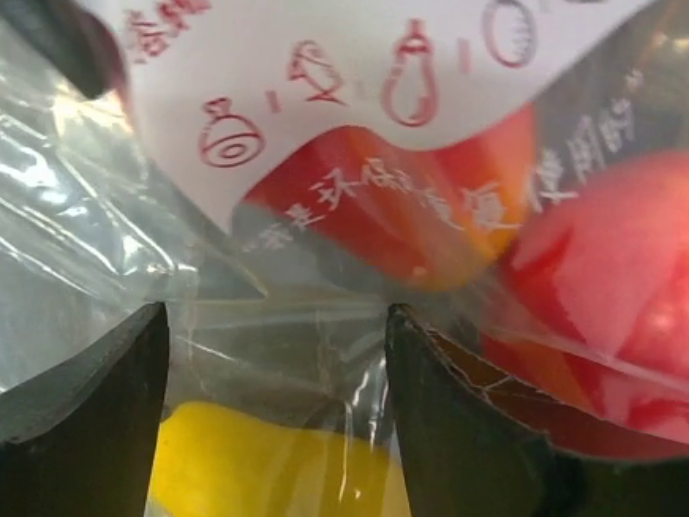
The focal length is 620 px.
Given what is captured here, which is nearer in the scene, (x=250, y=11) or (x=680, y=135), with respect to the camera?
(x=250, y=11)

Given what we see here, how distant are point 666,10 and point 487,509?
143 millimetres

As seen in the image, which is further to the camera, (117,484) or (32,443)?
(117,484)

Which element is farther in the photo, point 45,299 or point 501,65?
point 45,299

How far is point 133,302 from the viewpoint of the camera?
0.177m

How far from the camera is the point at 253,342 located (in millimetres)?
186

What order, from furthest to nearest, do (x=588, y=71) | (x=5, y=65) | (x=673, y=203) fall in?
(x=588, y=71) → (x=5, y=65) → (x=673, y=203)

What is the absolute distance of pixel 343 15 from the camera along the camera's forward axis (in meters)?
0.083

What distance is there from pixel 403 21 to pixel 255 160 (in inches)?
1.25

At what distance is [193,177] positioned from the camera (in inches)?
3.92

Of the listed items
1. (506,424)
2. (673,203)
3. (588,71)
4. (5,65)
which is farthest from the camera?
(588,71)

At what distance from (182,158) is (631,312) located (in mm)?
88

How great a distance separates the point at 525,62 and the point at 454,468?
5.8 cm

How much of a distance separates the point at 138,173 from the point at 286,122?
0.082 m

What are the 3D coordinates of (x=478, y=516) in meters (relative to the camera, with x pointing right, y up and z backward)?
(0.017, -0.033, -0.081)

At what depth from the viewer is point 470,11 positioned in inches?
3.27

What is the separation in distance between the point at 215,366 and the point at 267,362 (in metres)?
0.016

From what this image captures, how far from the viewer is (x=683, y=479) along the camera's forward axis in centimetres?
4.5

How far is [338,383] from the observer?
0.190 meters

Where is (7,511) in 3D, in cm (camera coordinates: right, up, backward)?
(-3.3, -2.5, -5.8)

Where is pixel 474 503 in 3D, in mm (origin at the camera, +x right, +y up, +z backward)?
(17, -31, -82)

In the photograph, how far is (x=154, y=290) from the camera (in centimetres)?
17.6

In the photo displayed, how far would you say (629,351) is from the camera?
0.406ft
